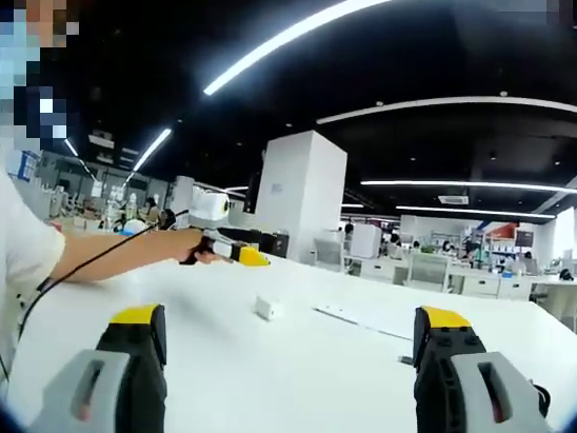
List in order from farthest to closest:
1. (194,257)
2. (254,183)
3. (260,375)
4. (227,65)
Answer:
(254,183) → (227,65) → (194,257) → (260,375)

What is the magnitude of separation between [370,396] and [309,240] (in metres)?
3.07

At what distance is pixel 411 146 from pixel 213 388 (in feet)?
13.68

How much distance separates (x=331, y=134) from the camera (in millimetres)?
3629

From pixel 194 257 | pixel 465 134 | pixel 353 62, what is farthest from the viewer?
pixel 465 134

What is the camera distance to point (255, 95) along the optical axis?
2853 mm

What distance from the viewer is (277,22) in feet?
5.17

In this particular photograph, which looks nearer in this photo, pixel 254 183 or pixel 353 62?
pixel 353 62

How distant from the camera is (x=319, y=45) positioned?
1.84 m

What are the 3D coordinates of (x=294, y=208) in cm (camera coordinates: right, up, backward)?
(8.6, 12.3, -326.0)

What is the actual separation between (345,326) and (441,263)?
74.63 inches

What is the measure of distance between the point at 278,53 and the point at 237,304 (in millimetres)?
2571

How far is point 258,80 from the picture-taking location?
2537 millimetres

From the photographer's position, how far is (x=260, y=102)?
3018 mm

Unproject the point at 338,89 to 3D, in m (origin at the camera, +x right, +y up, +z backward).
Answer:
(0.644, 1.641, -2.484)

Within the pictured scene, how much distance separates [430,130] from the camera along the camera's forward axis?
276.8cm

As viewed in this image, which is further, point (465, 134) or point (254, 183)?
point (254, 183)

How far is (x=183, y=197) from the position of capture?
6.01 meters

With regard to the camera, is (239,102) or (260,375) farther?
(239,102)

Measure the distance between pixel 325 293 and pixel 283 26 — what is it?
2.35 metres

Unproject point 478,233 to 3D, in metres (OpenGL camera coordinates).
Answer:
(4.835, -0.448, -4.124)

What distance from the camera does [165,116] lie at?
346.1cm

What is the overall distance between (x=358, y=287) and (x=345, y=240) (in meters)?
2.11
